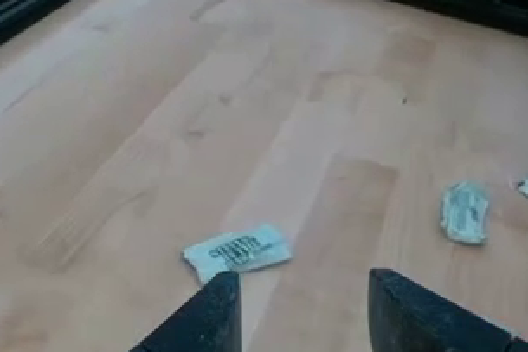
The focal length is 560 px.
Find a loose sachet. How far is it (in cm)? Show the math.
Location: (236, 252)
Endpoints: (189, 264), (287, 239)
Size in the image = √((287 - 189)² + (264 - 239)²) = 101 px
Actual size ≈ 6.3 cm
Depth = focal length · actual size / size in the image = 560 · 6.3 / 101 = 34.9 cm
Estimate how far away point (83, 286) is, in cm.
31.1
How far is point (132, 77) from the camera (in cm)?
46.6
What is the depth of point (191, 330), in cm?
7.9
